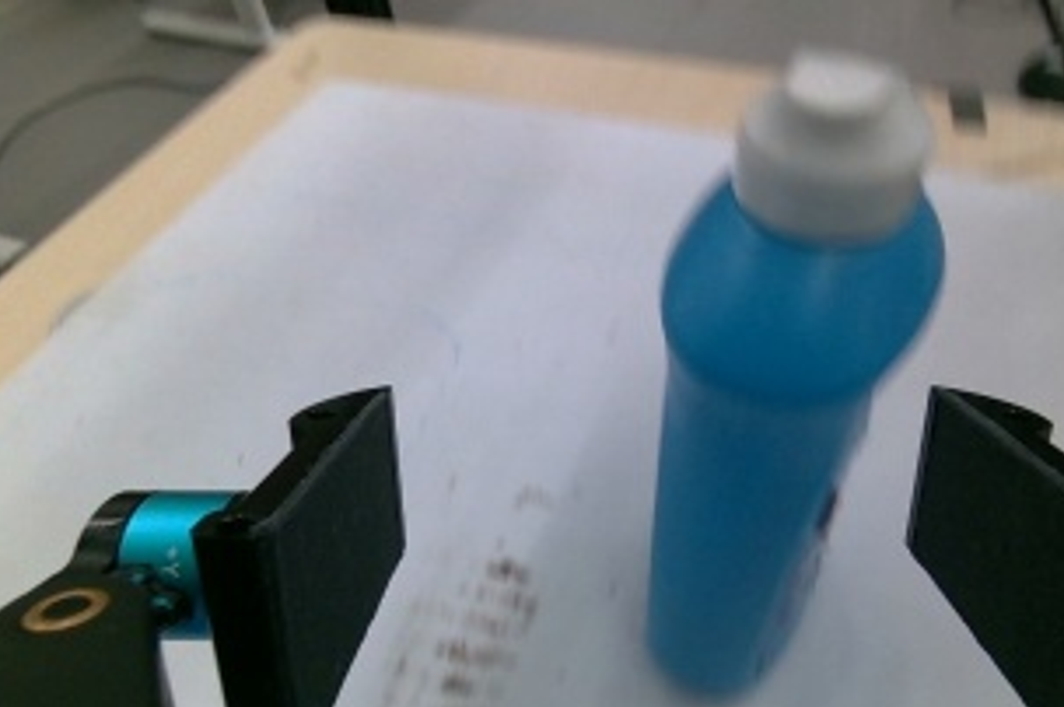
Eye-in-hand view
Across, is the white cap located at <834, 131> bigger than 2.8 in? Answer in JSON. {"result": false}
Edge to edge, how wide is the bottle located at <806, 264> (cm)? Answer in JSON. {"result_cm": 4.3}
